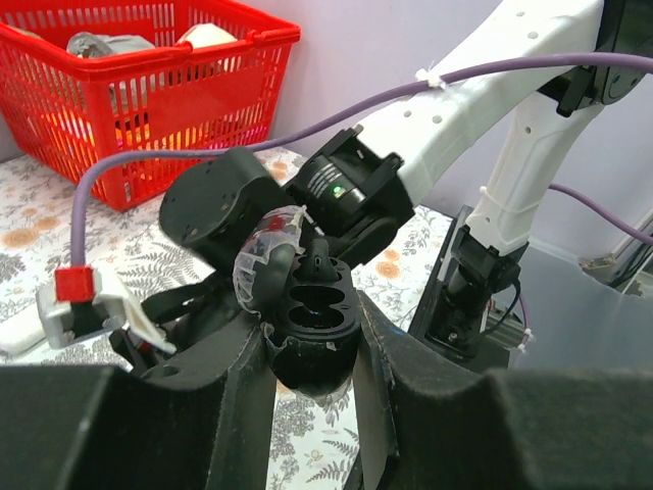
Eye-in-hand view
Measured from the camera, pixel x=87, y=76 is 443 millimetres away.
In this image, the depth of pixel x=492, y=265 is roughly 497 millimetres.
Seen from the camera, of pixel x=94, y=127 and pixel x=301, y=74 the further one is pixel x=301, y=74.
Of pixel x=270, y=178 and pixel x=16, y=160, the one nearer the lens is pixel x=270, y=178.
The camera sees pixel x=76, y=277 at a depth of 211 millimetres.
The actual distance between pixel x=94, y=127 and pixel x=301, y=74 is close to 452 millimetres.
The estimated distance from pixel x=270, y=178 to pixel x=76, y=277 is 117 millimetres.
